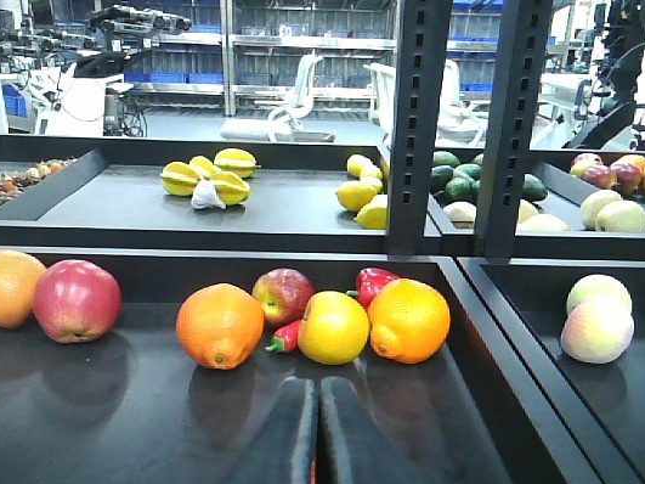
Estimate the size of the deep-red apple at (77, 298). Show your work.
Physical span ≈ 9.4 cm
Edge pixels: (77, 260), (77, 342)
Span in pixels = 342 - 260 = 82 px
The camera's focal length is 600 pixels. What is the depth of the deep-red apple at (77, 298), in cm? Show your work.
Depth = focal length × physical span / span in pixels = 600 × 9.4 / 82 = 68.8 cm
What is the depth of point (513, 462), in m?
0.518
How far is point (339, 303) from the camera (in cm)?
66.2
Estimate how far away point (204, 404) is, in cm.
60.9
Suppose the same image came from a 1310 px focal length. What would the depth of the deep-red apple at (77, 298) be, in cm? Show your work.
Depth = focal length × physical span / span in pixels = 1310 × 9.4 / 82 = 150.2 cm
